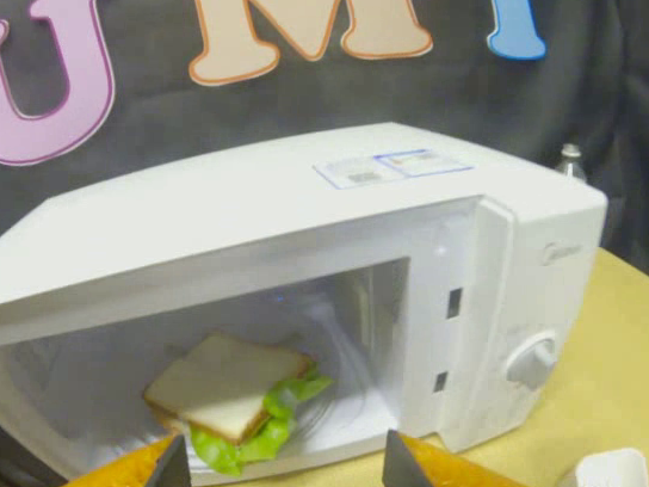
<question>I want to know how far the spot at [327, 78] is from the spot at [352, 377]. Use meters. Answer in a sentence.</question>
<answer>My estimate is 0.429 m.</answer>
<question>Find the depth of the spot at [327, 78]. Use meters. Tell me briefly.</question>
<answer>Approximately 0.487 m.</answer>
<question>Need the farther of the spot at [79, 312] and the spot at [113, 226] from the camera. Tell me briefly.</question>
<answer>the spot at [113, 226]</answer>
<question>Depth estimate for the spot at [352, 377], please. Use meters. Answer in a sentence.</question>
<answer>I'd estimate 0.339 m.</answer>
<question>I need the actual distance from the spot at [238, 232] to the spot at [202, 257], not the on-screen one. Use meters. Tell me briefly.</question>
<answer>About 0.022 m.</answer>
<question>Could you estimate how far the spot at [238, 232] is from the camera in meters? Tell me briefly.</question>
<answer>Somewhere near 0.171 m.</answer>
